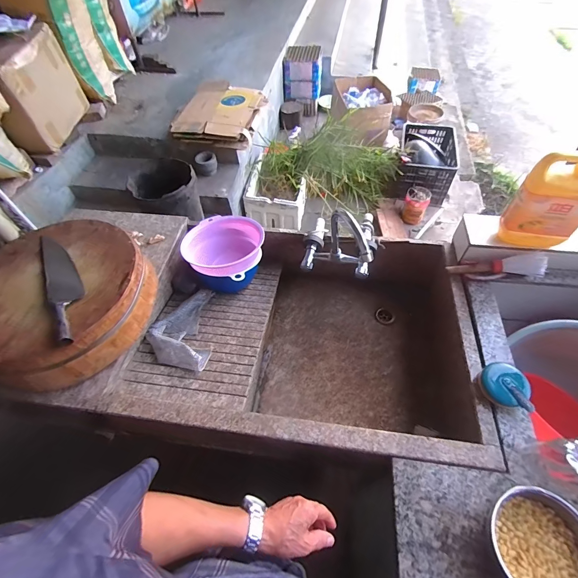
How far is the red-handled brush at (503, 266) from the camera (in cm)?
80.0
